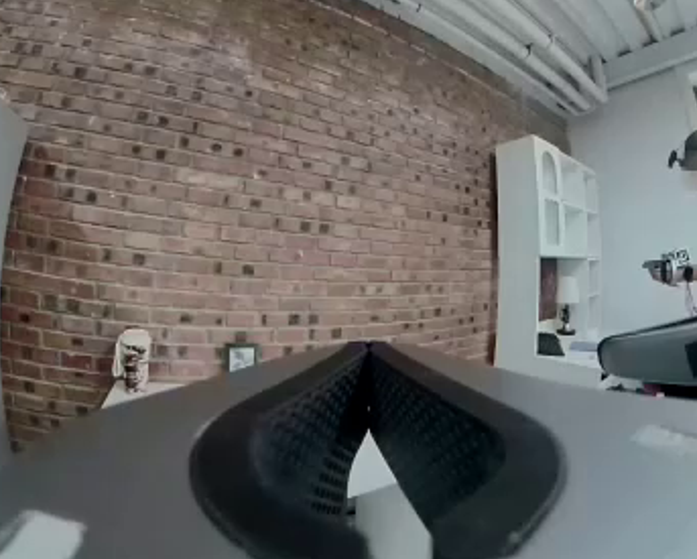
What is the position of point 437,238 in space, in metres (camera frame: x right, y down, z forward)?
(0.428, -0.185, 1.431)

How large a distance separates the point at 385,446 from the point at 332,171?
1139 millimetres

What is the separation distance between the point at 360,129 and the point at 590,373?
1.457 m

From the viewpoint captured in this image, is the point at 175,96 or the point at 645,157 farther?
the point at 645,157

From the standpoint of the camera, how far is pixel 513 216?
4.849 ft

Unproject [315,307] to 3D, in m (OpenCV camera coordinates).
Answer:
(-0.121, 0.108, 1.170)

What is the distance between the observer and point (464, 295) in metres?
1.548

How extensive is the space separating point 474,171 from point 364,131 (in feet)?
2.361

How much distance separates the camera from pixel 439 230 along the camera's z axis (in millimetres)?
1436

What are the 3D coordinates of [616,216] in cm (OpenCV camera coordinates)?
(202.7, -36.3, 183.8)

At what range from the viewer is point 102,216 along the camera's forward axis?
801 millimetres

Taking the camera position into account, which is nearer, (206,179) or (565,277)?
(206,179)

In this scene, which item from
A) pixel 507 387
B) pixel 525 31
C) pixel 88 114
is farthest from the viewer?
pixel 525 31

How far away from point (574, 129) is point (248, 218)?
8.886 ft

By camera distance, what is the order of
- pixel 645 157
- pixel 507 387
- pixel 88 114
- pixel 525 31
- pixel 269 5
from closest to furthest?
1. pixel 507 387
2. pixel 88 114
3. pixel 269 5
4. pixel 525 31
5. pixel 645 157

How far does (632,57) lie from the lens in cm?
140.3

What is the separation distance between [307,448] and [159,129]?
1.097 meters

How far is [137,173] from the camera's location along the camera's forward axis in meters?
0.829

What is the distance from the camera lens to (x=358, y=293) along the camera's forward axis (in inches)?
49.23

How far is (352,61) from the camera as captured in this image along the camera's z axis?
3.687ft

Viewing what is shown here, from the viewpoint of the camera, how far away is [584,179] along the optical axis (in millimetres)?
1727

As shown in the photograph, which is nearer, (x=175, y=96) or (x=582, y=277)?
(x=175, y=96)

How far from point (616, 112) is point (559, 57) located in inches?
37.68
